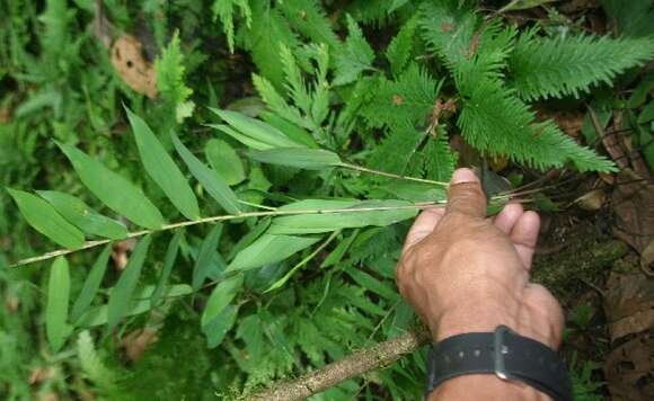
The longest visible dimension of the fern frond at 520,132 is 8.8 centimeters.
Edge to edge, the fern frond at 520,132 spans 2.7 centimeters.
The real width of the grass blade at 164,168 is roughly 1.5 centimeters.
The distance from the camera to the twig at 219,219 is 47.1 centimeters.
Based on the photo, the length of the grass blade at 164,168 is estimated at 7.1 centimeters.
